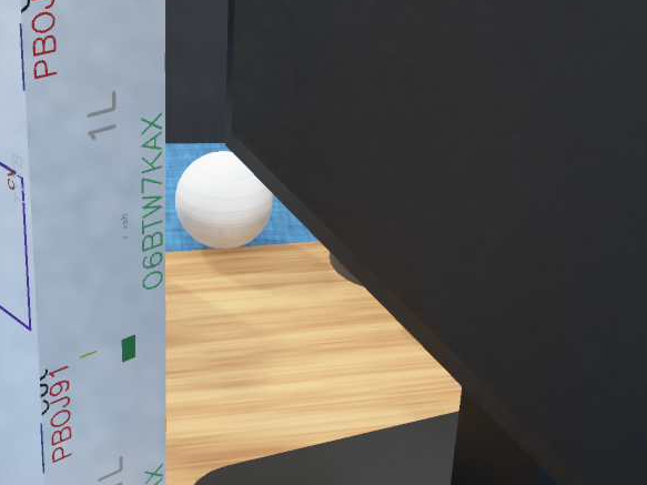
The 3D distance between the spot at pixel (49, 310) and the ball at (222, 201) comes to 0.317 m.
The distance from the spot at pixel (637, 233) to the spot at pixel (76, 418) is 0.213 m.
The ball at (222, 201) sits 0.785 m from the camera.
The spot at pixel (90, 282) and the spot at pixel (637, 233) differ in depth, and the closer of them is the spot at pixel (637, 233).
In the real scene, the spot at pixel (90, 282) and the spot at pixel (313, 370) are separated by 0.244 m, point to point.
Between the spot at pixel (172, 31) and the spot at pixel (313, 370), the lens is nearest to the spot at pixel (313, 370).
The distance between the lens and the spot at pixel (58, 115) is 0.445 m.
